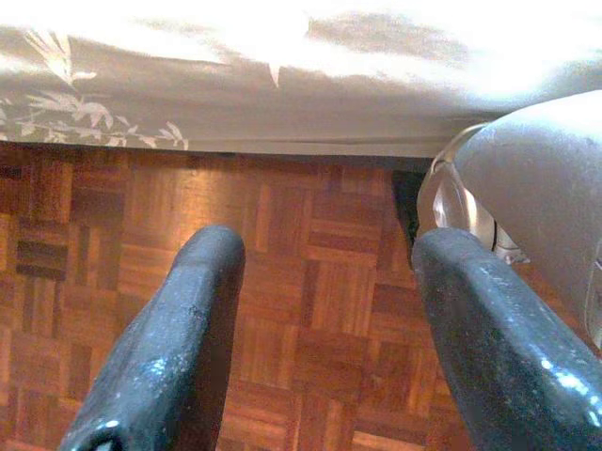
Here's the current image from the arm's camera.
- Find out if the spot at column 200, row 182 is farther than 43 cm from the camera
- Yep.
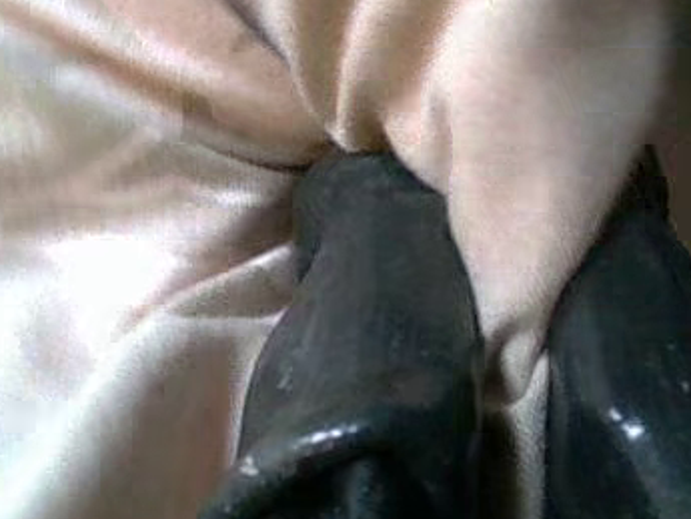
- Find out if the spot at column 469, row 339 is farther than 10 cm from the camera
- Nope.
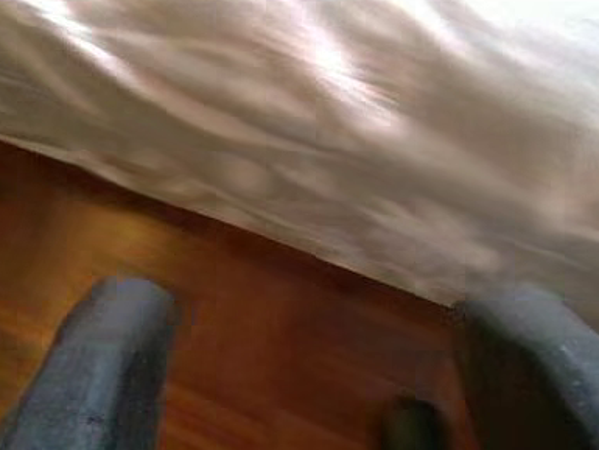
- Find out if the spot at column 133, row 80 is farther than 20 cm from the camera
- Yep.
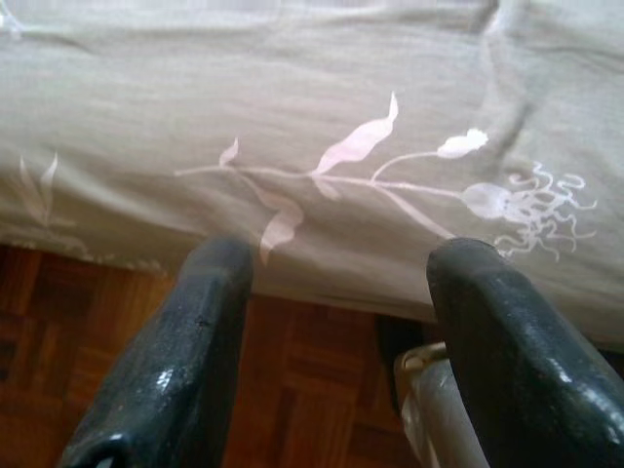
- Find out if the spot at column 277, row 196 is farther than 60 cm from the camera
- Nope.
